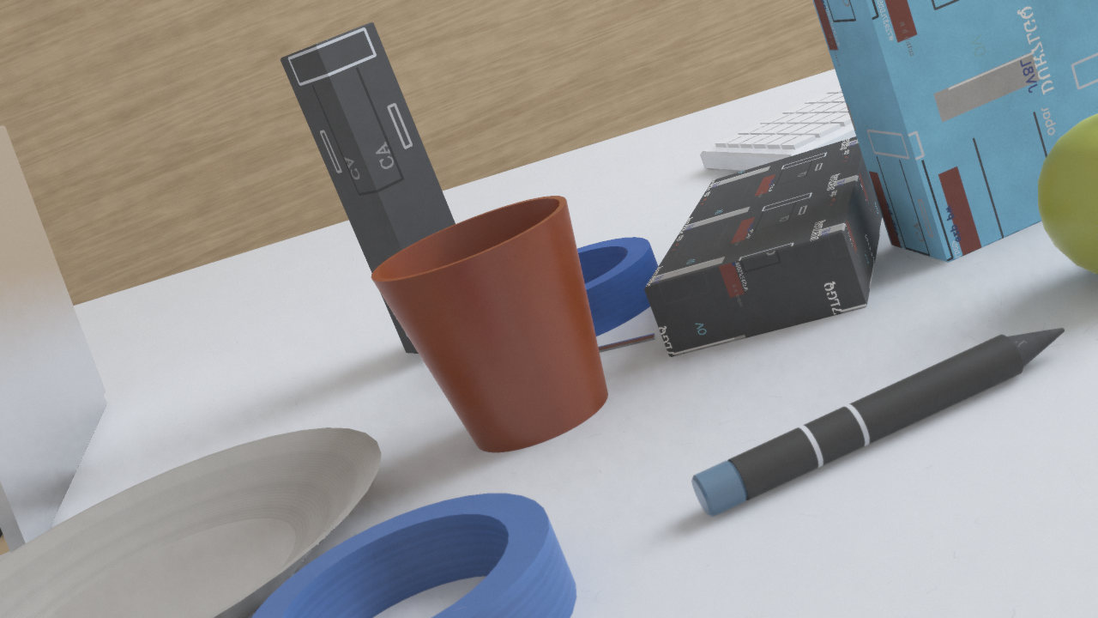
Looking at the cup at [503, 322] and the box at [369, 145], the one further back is the box.
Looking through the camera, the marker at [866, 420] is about 0.42 meters away.
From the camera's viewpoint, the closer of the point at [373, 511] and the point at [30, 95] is the point at [373, 511].
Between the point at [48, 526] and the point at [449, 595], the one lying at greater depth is the point at [48, 526].
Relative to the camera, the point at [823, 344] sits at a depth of 0.53 meters.
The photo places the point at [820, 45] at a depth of 3.47 meters.
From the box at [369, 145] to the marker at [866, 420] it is 0.36 meters.
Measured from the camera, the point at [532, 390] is 0.53 meters away.
